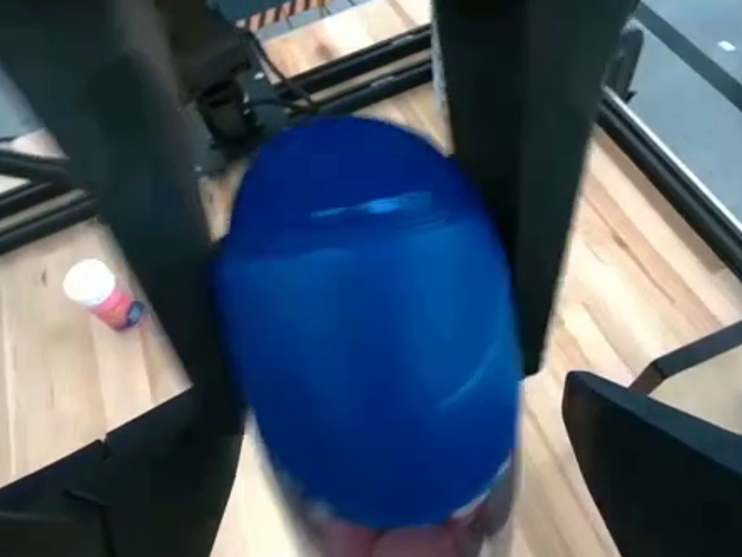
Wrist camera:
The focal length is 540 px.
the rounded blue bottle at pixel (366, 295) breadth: 1.6 inches
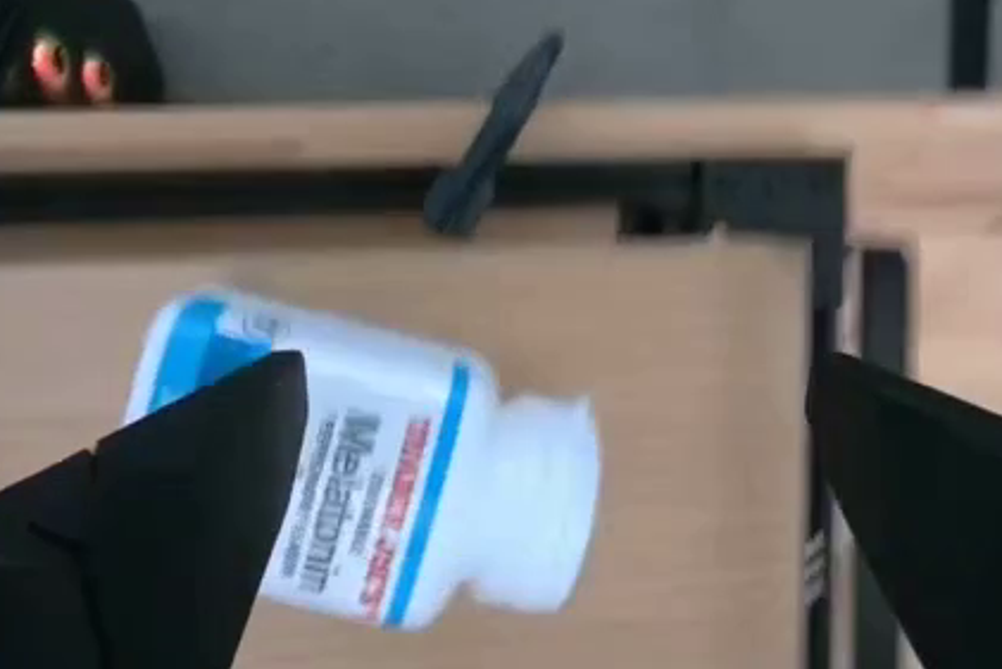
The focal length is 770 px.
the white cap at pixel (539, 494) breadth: 0.8 inches
